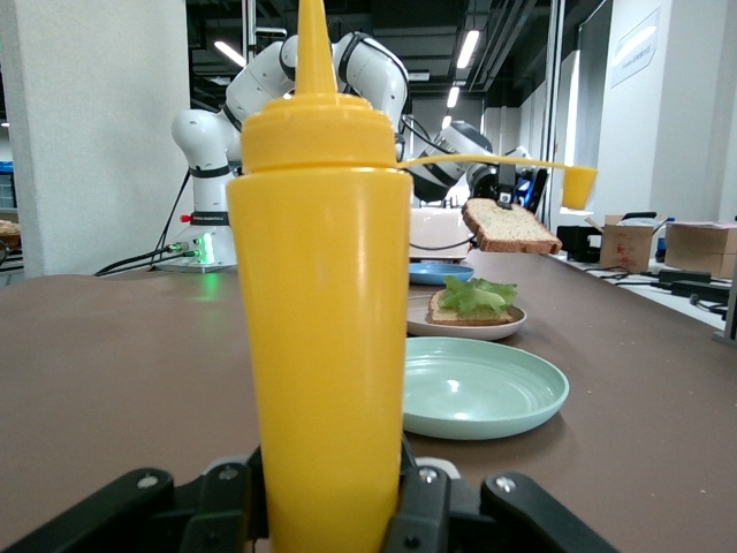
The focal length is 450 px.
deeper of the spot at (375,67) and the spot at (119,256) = spot at (119,256)
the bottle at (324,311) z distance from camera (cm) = 10.4
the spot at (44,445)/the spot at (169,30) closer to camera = spot at (44,445)
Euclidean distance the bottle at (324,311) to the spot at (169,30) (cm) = 183.5
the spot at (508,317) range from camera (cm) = 59.4
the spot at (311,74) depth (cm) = 10.2
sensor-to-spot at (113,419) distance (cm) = 35.4
